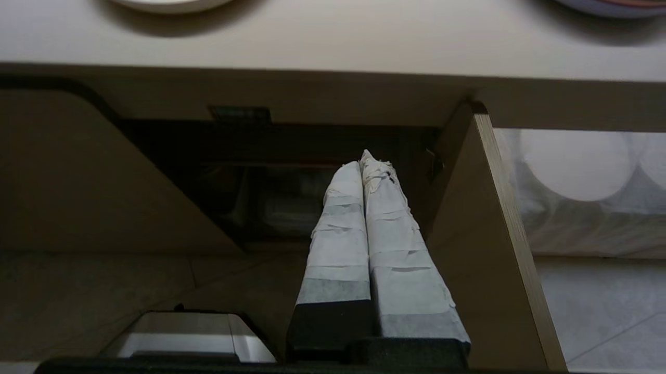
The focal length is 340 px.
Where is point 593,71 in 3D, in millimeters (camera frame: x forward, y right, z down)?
(312, 242, -109)

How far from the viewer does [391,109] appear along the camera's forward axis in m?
0.365

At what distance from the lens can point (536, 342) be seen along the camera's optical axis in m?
0.258

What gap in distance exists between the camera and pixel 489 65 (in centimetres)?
31.2

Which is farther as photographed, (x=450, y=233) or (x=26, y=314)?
(x=26, y=314)

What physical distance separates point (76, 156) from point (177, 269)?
75.7cm

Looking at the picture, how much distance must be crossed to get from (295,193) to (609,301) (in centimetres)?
110.3

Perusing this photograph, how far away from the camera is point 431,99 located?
0.347 metres

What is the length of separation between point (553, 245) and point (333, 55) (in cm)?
90.2

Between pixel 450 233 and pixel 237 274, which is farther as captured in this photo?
pixel 237 274

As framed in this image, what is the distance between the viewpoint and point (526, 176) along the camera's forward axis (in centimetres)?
74.0

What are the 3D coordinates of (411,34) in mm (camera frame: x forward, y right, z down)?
(323, 74, -149)

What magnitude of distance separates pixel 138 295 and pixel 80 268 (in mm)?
211

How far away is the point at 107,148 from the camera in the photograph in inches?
16.75

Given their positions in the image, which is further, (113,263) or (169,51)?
(113,263)

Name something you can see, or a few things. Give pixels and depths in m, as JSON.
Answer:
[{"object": "dark open cabinet", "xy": [270, 197], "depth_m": 0.941}]

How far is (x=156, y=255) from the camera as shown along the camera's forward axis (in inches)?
43.85

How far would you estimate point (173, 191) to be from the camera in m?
0.572
